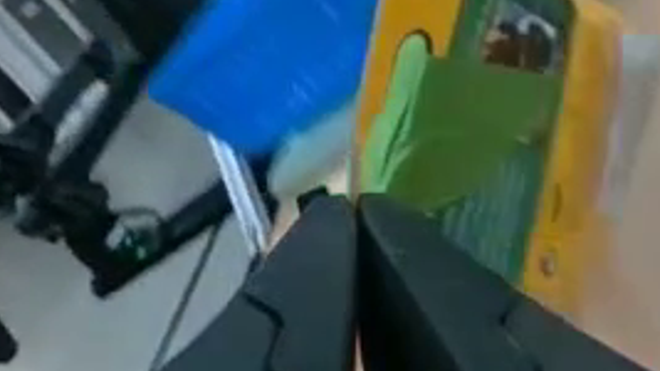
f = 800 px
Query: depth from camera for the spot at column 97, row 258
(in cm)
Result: That's 88.6 cm.
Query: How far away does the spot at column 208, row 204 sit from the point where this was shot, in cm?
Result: Around 86.8 cm.
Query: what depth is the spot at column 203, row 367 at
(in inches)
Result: Looks like 2.5 in.
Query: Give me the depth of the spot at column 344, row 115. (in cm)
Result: 33.8 cm from the camera.
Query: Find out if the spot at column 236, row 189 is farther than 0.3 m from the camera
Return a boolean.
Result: True
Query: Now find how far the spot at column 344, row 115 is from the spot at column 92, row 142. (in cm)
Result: Somewhere around 59.4 cm.
